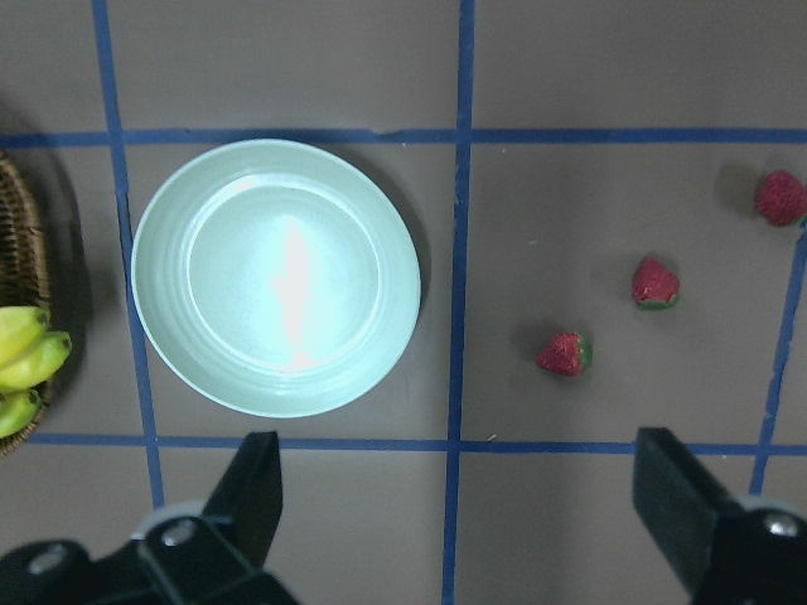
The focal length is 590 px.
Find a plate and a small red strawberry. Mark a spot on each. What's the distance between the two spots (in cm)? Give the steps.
Plate: pixel (275, 276), depth ~ 42.5 cm
Small red strawberry: pixel (568, 356), depth ~ 41.2 cm
Offset across the image ~ 21.5 cm
Depth offset = 42.5 - 41.2 = 1.3 cm
Straight-line distance = sqrt(offset across the image**2 + depth offset**2) = sqrt(21.5**2 + 1.3**2) = 21.5 cm
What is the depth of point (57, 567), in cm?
9.1
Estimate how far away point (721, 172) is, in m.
0.40
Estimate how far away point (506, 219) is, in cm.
41.5
